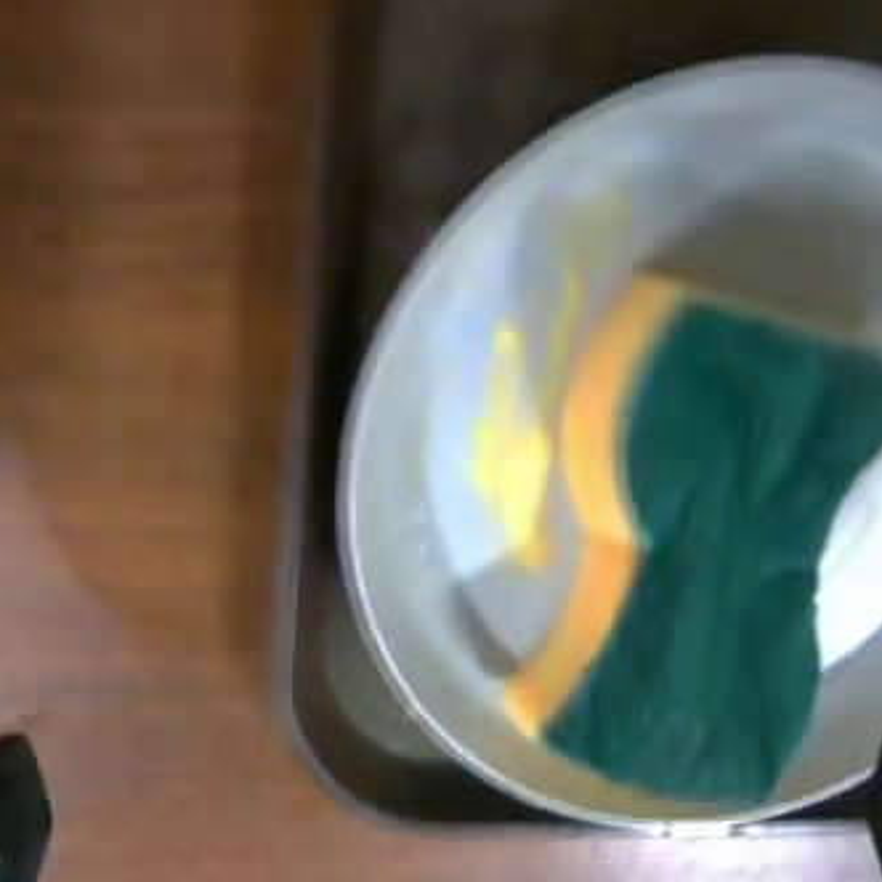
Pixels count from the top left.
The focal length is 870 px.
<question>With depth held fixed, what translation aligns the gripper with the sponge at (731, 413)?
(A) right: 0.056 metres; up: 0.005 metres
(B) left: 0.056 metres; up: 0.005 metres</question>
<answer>A</answer>
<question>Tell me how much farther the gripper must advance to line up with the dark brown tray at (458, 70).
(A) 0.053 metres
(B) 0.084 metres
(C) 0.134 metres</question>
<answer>C</answer>
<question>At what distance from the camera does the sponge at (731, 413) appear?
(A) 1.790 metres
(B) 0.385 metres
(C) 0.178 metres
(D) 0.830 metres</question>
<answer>C</answer>
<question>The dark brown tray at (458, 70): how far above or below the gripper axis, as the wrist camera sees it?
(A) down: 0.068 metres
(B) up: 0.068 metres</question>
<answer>B</answer>
